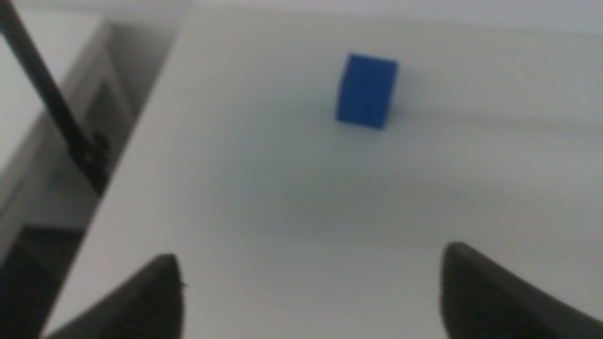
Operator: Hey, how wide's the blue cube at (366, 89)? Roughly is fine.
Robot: 45 millimeters.
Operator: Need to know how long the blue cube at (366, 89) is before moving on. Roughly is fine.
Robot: 65 millimeters.
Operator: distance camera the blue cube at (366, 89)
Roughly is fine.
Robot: 375 millimeters.
